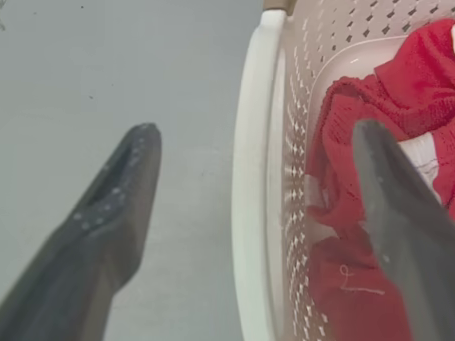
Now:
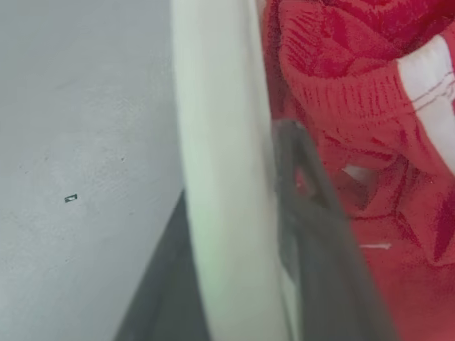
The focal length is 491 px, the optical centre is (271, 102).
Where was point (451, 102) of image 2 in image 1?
moved
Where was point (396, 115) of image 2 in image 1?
moved
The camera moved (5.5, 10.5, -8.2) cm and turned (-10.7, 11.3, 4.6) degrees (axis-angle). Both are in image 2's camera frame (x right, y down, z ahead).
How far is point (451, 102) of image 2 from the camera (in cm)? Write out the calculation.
Match in image 1: it moved, so can't triangulate
Depth ≈ 20.5 cm
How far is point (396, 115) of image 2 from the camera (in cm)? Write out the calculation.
Match in image 1: it moved, so can't triangulate
Depth ≈ 20.1 cm
